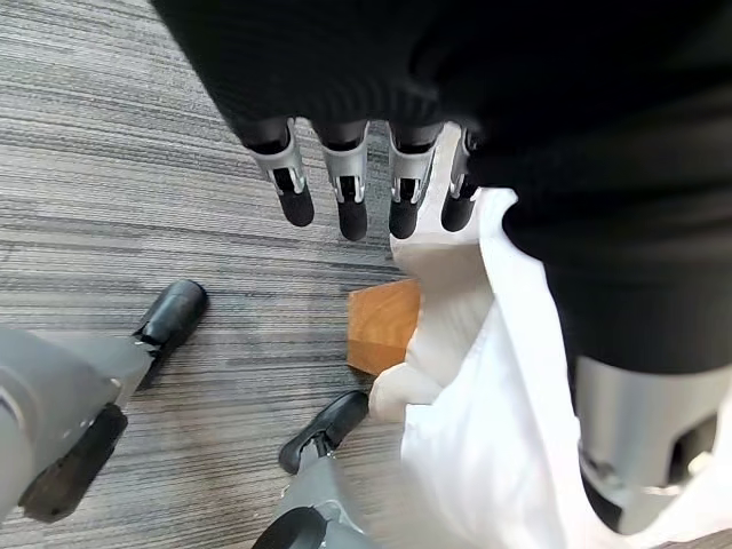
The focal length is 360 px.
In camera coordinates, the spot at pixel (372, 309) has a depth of 20 inches.
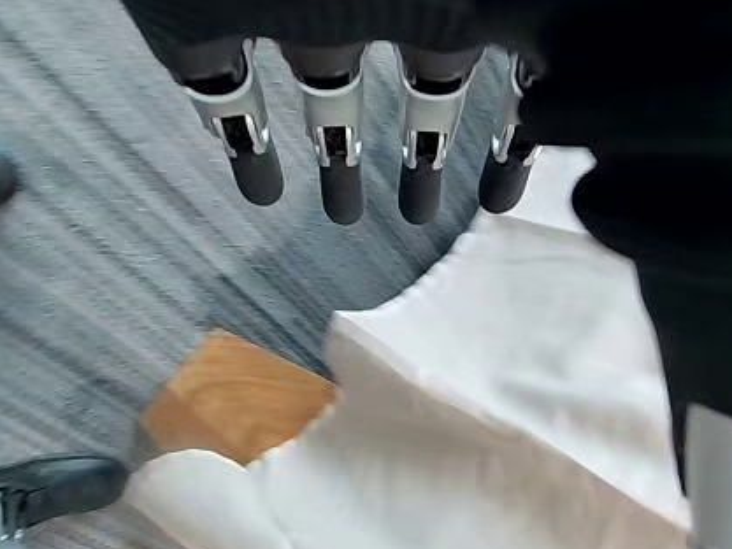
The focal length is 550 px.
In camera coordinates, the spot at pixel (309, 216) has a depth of 26 inches.
